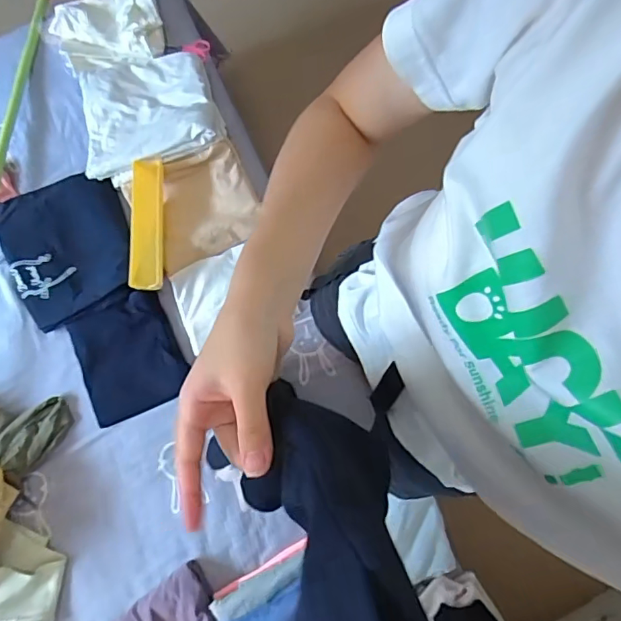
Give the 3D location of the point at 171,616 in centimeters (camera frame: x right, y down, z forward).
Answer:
(-23.3, 51.0, 85.6)

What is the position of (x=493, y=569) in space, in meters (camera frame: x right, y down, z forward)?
(0.449, 0.636, 1.284)

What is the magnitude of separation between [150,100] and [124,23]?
0.638 feet

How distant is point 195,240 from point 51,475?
1.681ft

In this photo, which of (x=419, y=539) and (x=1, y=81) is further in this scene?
(x=1, y=81)

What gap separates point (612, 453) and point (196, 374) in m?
0.233

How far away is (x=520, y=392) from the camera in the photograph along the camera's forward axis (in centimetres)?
30.5

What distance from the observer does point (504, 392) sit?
1.018ft

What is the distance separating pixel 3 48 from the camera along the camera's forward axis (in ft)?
3.522

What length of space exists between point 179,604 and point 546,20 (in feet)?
3.172

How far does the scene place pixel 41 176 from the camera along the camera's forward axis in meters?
1.047

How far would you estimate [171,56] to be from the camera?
102.4 cm

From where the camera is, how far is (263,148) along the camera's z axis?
1.922 metres

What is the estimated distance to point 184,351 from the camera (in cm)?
97.2

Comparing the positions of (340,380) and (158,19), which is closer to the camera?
(340,380)

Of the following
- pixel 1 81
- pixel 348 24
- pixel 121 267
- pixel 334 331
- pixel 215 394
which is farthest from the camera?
pixel 348 24

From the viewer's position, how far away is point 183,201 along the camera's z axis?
1002 millimetres

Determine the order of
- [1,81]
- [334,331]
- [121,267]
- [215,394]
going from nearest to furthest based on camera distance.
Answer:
[215,394]
[334,331]
[121,267]
[1,81]

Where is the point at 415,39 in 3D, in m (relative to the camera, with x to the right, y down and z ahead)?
(0.057, -0.147, 0.274)

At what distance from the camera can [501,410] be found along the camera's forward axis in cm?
31.0

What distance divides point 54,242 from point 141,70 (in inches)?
15.84

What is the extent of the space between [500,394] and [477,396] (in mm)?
14

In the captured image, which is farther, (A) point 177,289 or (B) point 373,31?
(B) point 373,31
